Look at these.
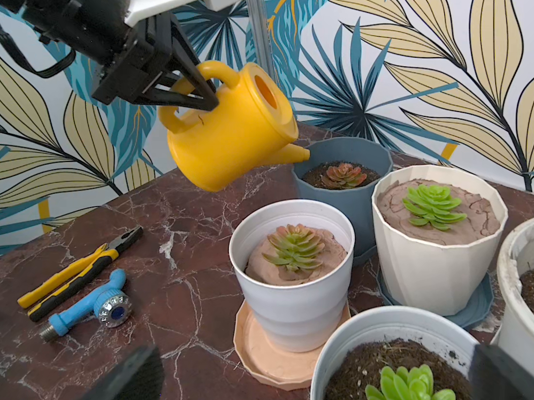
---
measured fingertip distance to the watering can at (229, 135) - 28.0 centimetres.
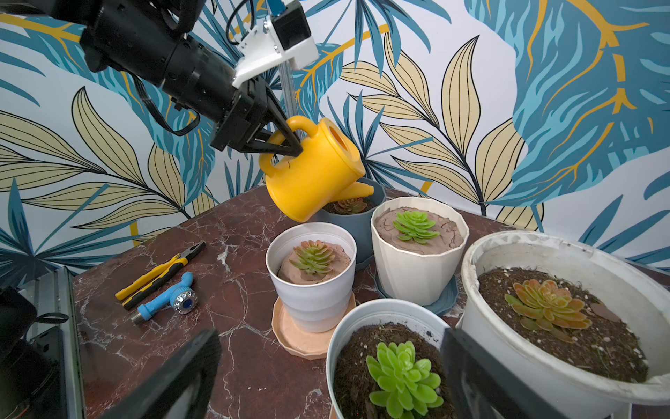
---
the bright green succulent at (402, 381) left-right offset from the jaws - Right: 6.1 centimetres.
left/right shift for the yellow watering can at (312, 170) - Left: 2.6 centimetres.
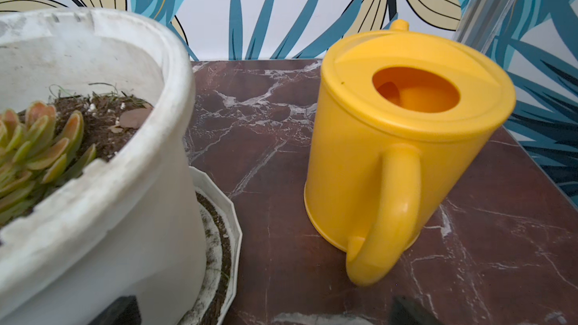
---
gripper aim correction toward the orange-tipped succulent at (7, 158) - Left: 10.6 centimetres / up: 3.8 centimetres.
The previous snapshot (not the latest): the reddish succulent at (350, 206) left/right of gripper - Right.
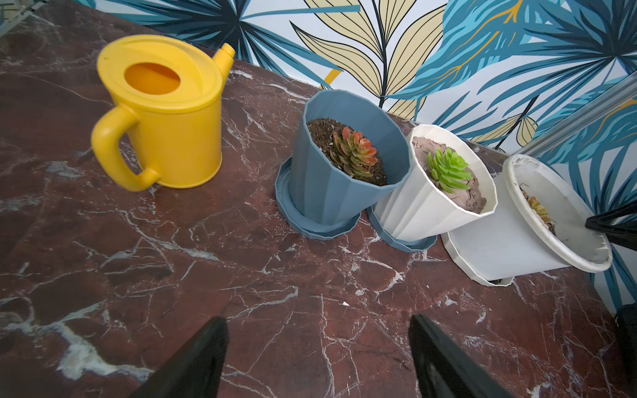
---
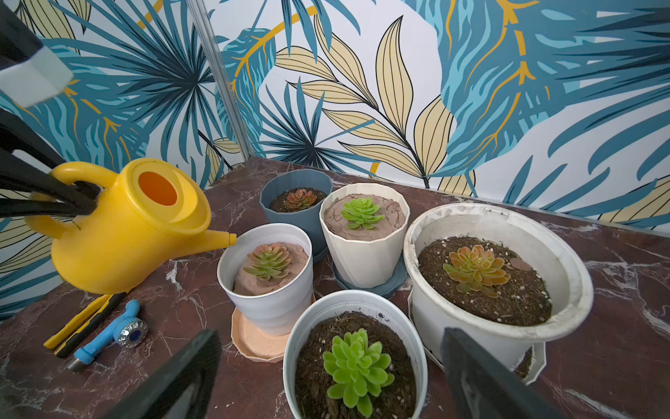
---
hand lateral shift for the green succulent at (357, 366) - Right: 2.4 centimetres.
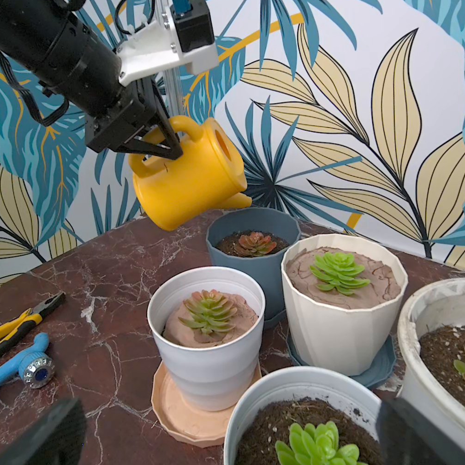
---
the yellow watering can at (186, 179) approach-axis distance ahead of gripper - 29.7 centimetres.
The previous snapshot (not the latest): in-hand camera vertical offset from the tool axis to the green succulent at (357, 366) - Down: 12.4 centimetres.
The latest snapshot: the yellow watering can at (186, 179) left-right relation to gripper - Left.
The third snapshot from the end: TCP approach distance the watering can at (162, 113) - 13.7 centimetres.
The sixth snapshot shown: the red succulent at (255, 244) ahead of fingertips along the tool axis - 33.9 centimetres.
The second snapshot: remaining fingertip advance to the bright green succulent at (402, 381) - 5.4 centimetres.
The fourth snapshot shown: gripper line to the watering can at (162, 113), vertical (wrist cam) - Up: 6.2 centimetres.
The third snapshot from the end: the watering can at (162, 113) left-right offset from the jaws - Left: 13.2 centimetres.
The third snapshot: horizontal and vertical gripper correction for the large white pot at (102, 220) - Left: 3.8 centimetres / up: 4.8 centimetres.
